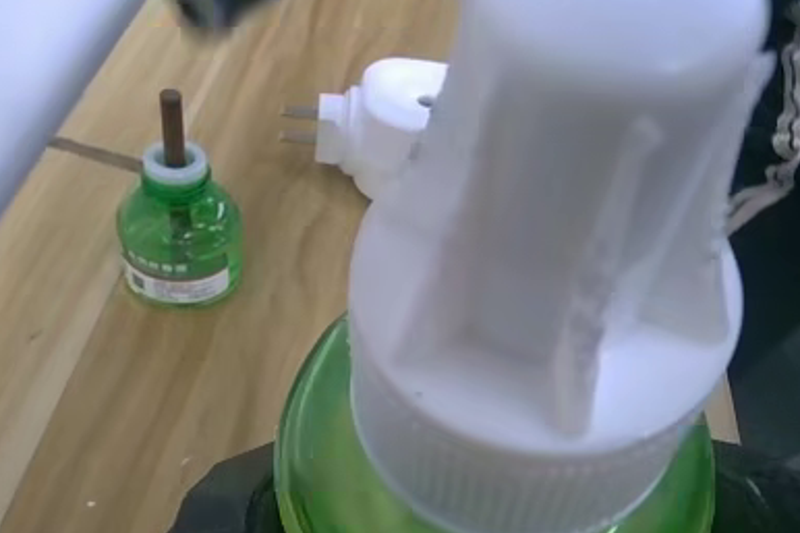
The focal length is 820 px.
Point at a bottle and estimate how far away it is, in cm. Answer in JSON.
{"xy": [179, 225], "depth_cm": 27.8}
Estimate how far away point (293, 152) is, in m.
0.366
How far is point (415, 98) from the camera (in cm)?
33.1
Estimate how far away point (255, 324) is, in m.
0.300
